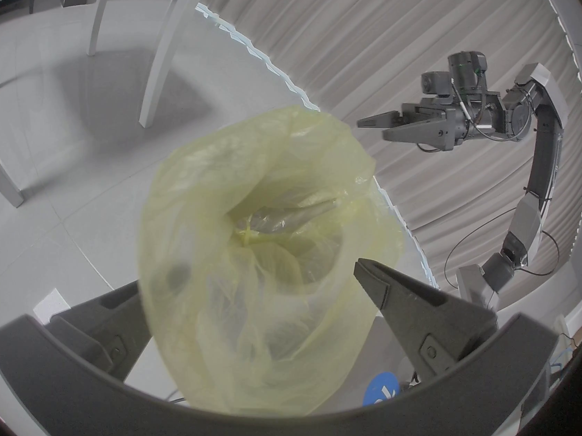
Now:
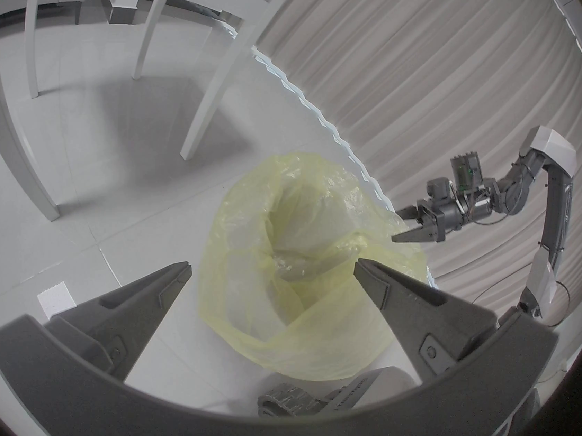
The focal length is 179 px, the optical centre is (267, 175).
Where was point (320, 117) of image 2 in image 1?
[288, 82]
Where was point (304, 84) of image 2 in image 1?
[270, 50]
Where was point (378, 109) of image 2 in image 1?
[347, 71]
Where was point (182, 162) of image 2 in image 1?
[142, 130]
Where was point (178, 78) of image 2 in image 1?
[135, 50]
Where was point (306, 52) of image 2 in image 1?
[271, 17]
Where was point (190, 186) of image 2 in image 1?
[152, 153]
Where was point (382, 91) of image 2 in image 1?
[351, 53]
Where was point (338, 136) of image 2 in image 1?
[308, 100]
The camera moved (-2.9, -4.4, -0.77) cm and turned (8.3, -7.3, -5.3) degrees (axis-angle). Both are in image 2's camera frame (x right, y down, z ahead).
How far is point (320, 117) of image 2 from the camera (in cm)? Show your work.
Same point in image 1: (288, 82)
Lens distortion: too large to triangulate
Depth ≈ 138.2 cm
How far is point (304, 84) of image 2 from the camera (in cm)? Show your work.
Same point in image 1: (270, 50)
Lens distortion: too large to triangulate
Depth ≈ 140.2 cm
